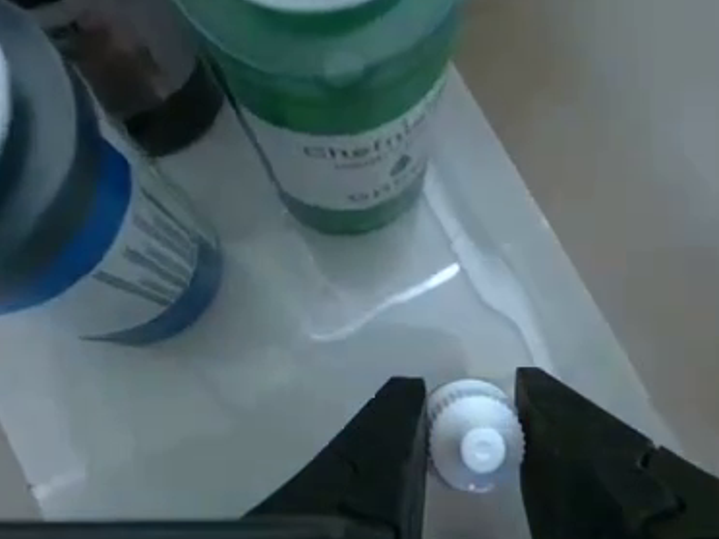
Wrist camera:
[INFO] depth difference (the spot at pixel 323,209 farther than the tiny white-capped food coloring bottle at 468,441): 1.3 inches.
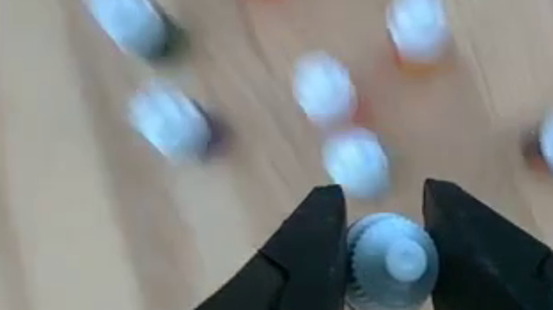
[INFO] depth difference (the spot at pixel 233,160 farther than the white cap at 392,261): 4.7 inches.
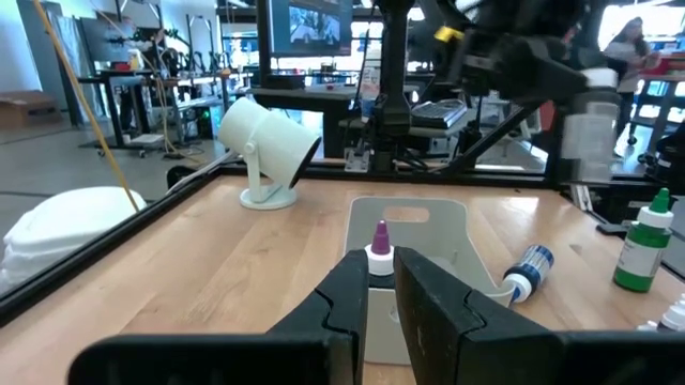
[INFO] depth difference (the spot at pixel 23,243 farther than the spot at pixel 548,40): 24.9 inches.
